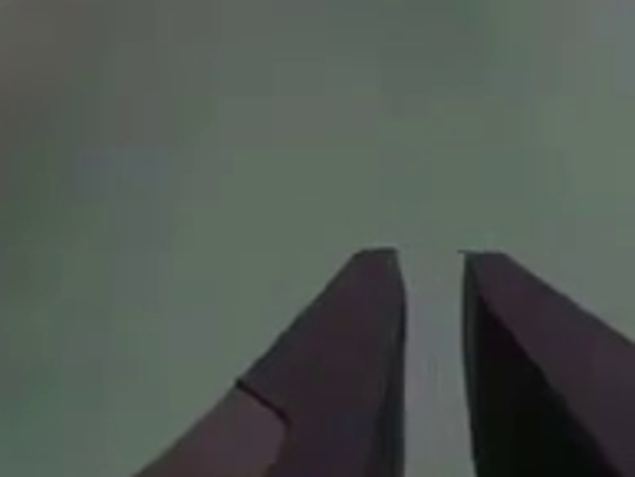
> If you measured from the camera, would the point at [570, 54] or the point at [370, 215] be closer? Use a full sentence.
Comparing how far the point at [570, 54] and the point at [370, 215] are from the camera, the nearer is the point at [370, 215].
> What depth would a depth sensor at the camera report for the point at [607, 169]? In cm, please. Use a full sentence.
Looking through the camera, the point at [607, 169] is about 38 cm away.
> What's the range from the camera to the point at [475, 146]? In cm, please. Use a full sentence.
The distance between the camera and the point at [475, 146] comes out to 40 cm.
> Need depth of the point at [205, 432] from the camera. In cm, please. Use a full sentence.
Relative to the camera, the point at [205, 432] sits at a depth of 7 cm.
